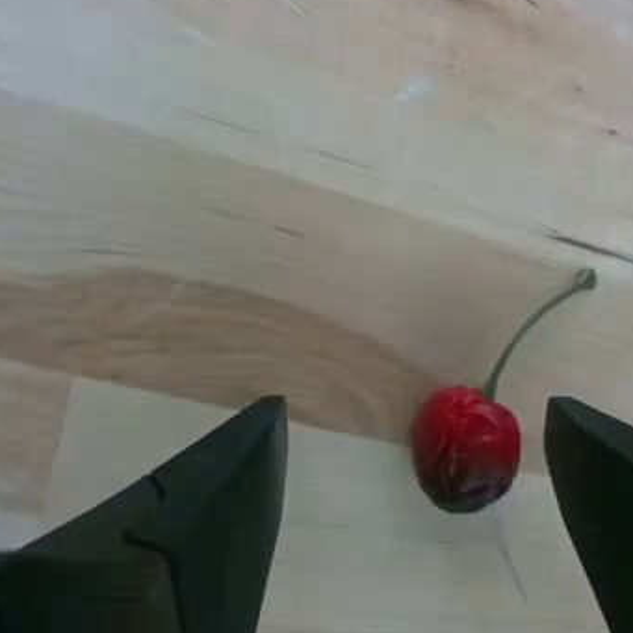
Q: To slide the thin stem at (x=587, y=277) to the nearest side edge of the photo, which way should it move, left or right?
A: right
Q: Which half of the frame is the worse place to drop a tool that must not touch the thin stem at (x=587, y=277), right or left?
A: right
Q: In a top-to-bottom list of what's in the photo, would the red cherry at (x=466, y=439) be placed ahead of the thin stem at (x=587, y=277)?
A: no
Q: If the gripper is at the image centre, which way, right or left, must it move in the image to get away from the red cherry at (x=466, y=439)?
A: left
